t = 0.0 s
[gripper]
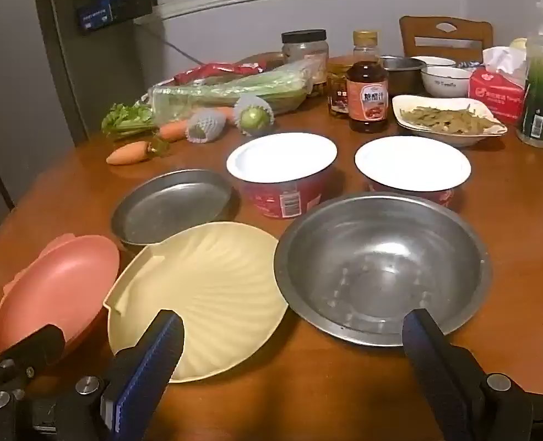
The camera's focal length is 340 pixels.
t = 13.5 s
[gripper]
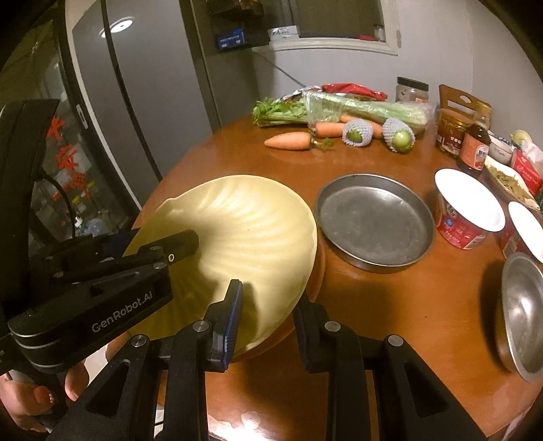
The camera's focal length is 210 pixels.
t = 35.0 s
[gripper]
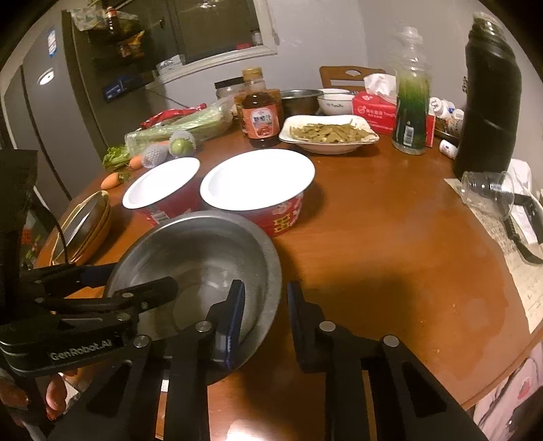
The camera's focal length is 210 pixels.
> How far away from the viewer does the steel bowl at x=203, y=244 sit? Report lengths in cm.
18 centimeters.
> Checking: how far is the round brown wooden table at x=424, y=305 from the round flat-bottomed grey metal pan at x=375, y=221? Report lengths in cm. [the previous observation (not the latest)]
11 centimeters.
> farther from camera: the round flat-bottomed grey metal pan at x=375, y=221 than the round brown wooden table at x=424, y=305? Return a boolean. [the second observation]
True
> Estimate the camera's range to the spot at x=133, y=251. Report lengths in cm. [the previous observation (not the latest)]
15 centimeters.
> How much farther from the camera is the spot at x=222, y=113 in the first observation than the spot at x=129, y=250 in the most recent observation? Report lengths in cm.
38 centimeters.
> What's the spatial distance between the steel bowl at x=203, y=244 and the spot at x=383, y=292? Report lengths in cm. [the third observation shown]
16 centimeters.
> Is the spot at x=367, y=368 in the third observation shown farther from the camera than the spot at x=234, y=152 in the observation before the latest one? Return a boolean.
False
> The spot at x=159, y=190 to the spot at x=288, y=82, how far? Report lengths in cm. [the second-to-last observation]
123 centimeters.
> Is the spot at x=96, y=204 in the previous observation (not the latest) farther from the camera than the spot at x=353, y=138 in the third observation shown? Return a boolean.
True
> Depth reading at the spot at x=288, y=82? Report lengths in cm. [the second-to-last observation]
111 centimeters.
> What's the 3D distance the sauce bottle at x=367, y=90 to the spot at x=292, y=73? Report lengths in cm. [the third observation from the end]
16 centimeters.
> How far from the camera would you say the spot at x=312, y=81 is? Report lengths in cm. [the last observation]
110 centimeters.
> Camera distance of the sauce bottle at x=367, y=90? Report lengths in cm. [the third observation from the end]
43 centimeters.
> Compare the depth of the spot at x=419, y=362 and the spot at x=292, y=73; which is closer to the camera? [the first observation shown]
The spot at x=419, y=362.
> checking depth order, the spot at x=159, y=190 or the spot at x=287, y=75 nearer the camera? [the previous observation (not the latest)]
The spot at x=159, y=190.
